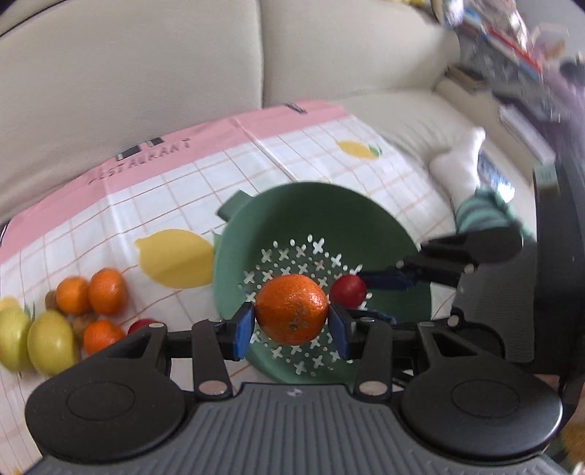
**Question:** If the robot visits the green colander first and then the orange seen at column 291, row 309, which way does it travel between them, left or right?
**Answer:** Left

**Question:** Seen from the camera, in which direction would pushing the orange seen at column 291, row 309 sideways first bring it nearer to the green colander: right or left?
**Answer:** Right

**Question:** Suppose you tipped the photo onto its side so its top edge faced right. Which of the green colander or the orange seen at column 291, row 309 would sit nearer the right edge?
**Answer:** The green colander

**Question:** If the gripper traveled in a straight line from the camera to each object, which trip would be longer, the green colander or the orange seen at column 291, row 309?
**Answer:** The green colander

